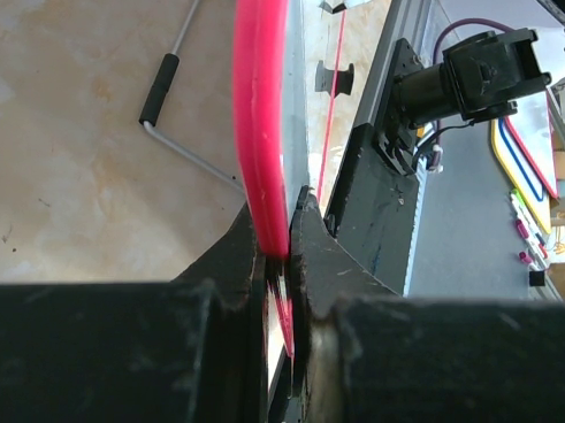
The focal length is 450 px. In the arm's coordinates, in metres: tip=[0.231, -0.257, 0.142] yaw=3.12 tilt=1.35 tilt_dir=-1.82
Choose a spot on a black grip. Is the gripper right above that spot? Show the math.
Black grip: pixel (169, 66)
Spot straight below the gripper: (100, 249)
Error right in the picture: about 0.026 m
Error up in the picture: about 0.123 m
Picture right, in the arm's axes = (cos(yaw), sin(yaw)) = (cos(3.12), sin(3.12)) = (-1.000, 0.022)
Picture up, in the arm's axes = (-sin(yaw), cos(yaw)) = (-0.022, -1.000)
Move = error right * picture right + error up * picture up = 0.026 * (-1.000, 0.022) + 0.123 * (-0.022, -1.000) = (-0.029, -0.122) m
New position = tip + move = (0.231, -0.257) + (-0.029, -0.122) = (0.202, -0.379) m
Length of the move = sqrt((-0.029)^2 + (-0.122)^2) = 0.125 m
Lined up (within 0.02 m)? 0.125 >= 0.02, so no
